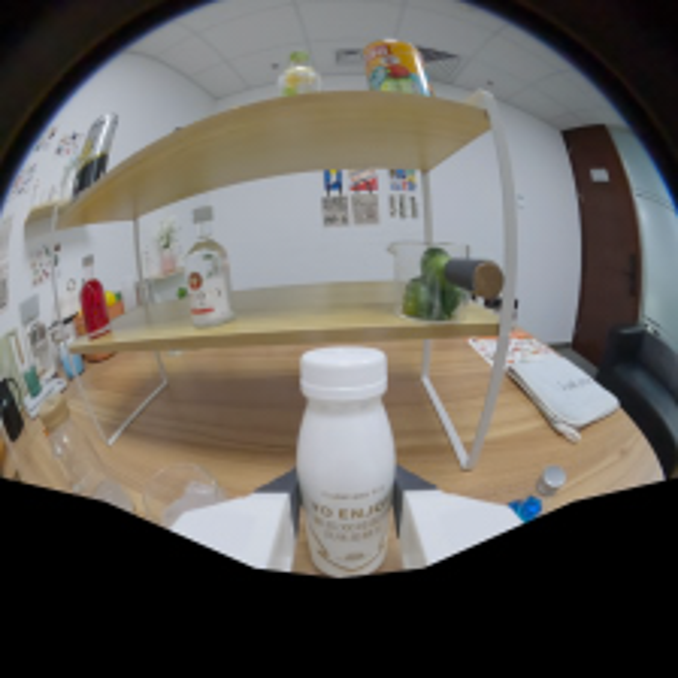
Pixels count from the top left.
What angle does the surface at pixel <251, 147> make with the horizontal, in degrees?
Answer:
1 deg
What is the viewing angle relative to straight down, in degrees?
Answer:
69 deg
